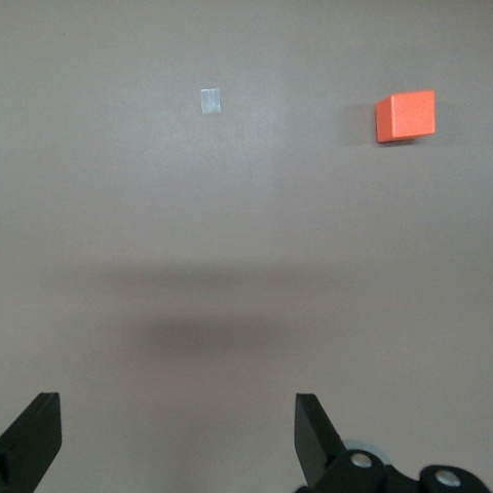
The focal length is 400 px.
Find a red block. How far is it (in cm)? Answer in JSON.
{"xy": [405, 115], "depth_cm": 46.0}
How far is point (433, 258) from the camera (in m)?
0.526
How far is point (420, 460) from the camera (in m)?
0.570
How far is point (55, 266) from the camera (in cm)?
54.8
